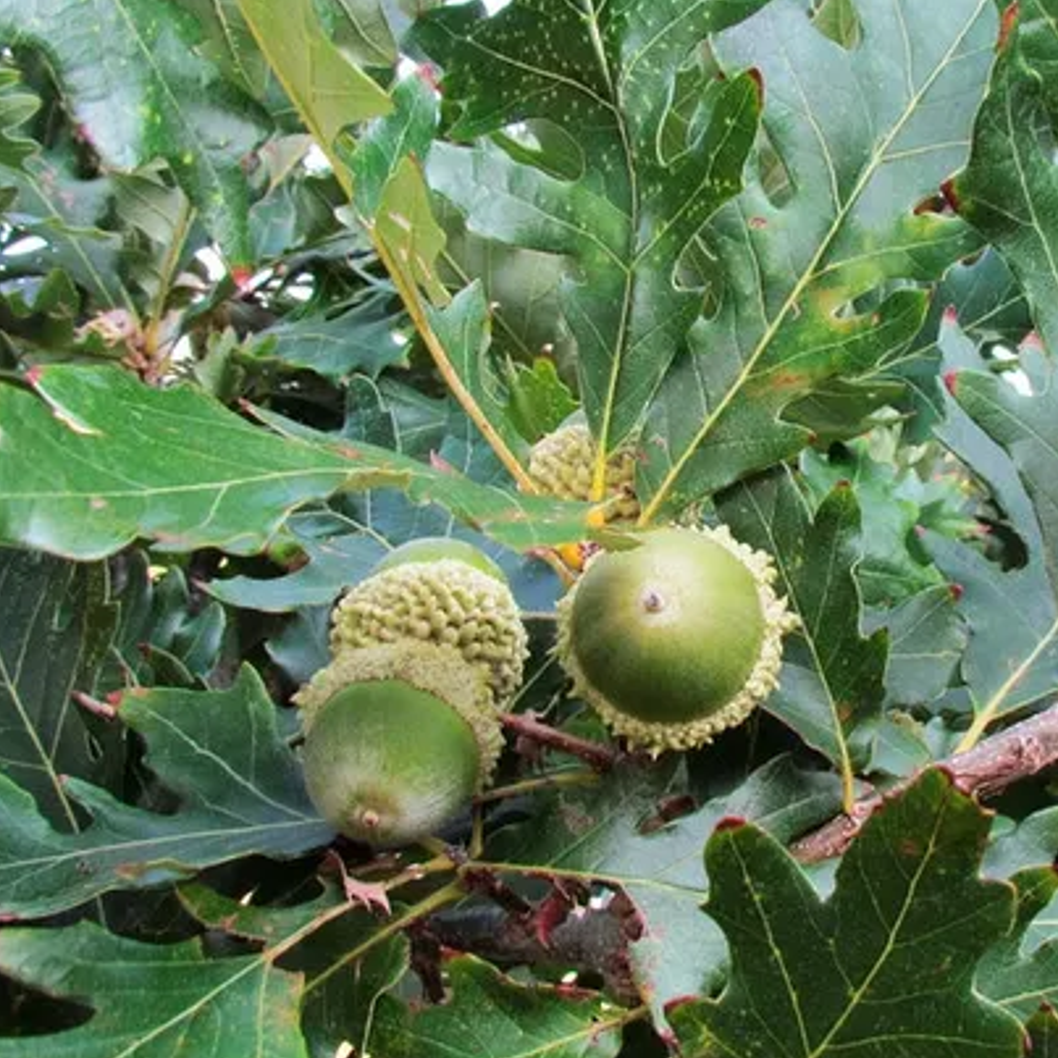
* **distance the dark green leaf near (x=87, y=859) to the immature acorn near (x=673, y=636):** 6.9 cm.
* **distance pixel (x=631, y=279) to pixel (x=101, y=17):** 6.1 cm.
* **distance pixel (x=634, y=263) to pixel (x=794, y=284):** 1.8 cm.
